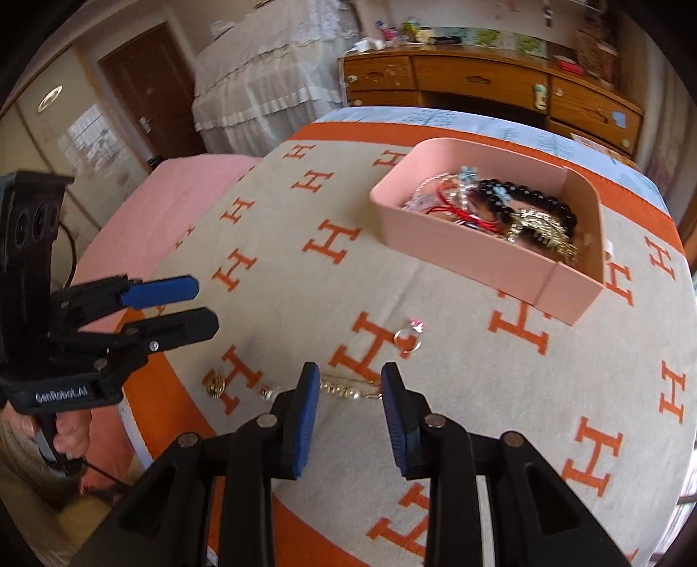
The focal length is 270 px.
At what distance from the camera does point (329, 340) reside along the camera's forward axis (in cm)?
18.7

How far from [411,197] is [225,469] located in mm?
245

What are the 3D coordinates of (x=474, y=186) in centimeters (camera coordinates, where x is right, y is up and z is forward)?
(11.5, 10.5, 21.0)

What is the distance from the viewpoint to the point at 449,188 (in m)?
0.206

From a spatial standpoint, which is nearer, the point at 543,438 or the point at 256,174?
the point at 543,438

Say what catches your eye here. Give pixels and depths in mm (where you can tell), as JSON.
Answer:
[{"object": "lace-covered bed", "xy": [270, 87]}, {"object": "red stone", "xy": [268, 395]}, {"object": "pearl pin", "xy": [346, 389], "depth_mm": 163}, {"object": "pink stone", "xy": [408, 337], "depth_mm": 173}, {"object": "round gold brooch", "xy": [216, 386], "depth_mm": 189}, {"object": "pink box", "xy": [462, 257], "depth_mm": 172}]

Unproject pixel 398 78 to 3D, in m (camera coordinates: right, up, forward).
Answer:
(0.189, 0.856, 0.751)

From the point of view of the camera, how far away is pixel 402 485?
0.405 feet

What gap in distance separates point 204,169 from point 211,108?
3.579 ft

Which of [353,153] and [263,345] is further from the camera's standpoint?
[353,153]

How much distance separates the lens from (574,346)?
13.3 cm

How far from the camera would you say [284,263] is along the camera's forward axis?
242 millimetres

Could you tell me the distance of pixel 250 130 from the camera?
132.3 cm

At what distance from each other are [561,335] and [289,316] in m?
0.205

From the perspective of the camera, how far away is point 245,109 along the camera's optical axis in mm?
1200

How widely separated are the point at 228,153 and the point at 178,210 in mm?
1342

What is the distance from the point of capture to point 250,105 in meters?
1.156

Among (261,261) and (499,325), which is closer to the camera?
(499,325)
